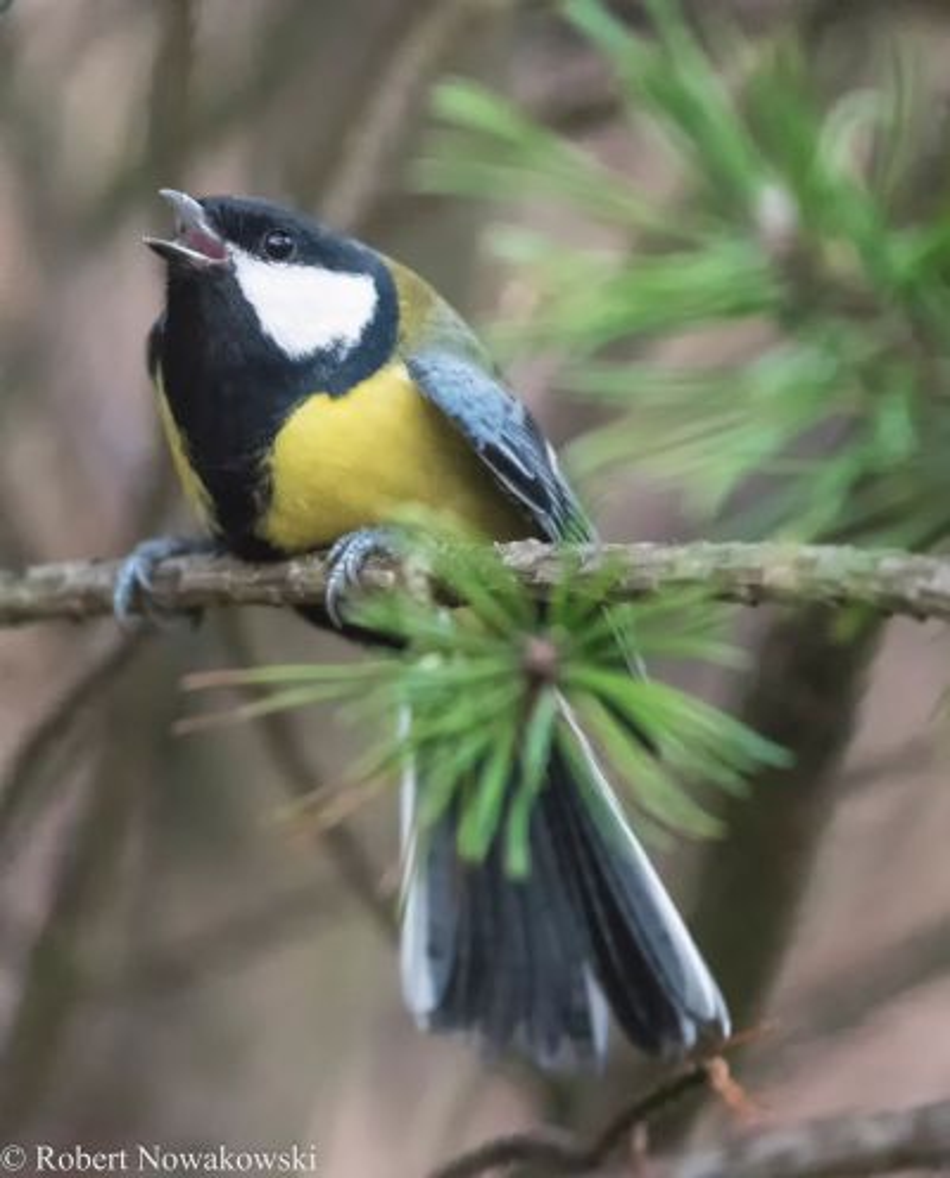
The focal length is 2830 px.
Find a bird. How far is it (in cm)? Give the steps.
Position in the image: (331, 469)
Edge pixels: (231, 198), (602, 1060)
Size in the image = √((602 − 231)² + (1060 − 198)²) = 938 px
True size ≈ 13.0 cm
Depth = focal length × true size ÷ size in the image = 2830 × 13.0 ÷ 938 = 39.2 cm
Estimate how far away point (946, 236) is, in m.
0.294
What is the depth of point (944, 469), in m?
0.316
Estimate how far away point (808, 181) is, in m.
0.298
